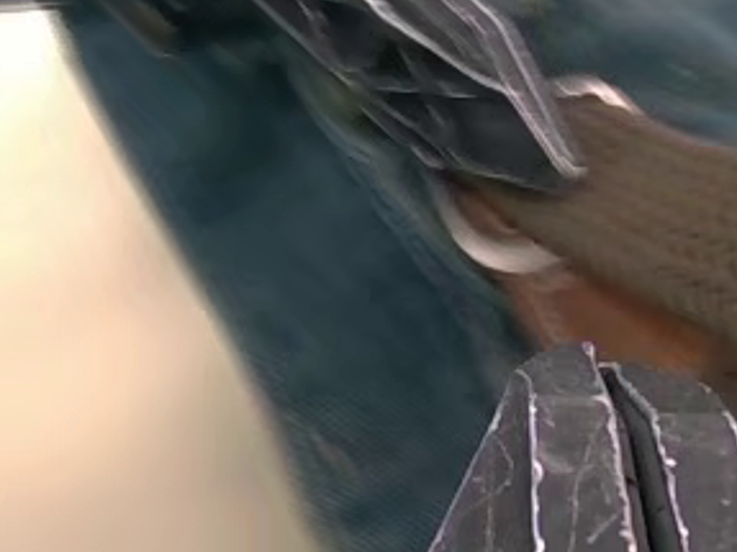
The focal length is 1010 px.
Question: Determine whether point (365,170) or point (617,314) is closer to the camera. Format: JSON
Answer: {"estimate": "point (617,314)"}

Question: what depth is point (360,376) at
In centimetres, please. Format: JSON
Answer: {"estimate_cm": 17.2}

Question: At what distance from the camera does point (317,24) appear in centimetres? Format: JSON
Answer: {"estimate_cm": 16.8}

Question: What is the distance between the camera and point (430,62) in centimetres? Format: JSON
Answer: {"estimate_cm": 16.2}

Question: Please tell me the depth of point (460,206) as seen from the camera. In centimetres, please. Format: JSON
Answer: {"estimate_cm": 17.1}

